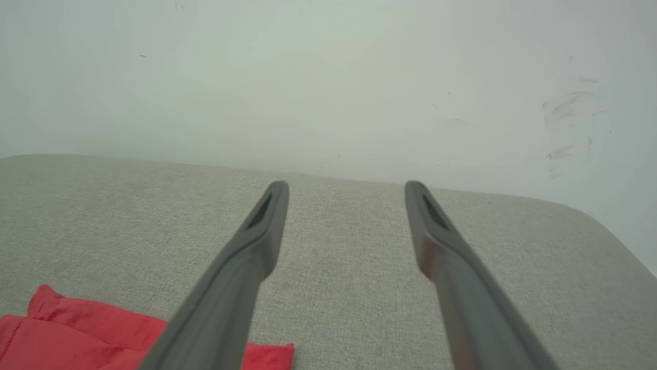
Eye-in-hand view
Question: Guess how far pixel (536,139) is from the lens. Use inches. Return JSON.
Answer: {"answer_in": 21.9}

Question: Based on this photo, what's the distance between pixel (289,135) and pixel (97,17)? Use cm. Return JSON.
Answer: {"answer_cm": 45.6}

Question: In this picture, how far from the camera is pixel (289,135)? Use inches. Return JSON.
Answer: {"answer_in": 25.3}

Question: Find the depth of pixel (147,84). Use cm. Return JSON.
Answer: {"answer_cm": 64.4}

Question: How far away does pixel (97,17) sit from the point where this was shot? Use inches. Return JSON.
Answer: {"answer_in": 23.2}

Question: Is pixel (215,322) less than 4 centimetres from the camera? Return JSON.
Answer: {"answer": false}

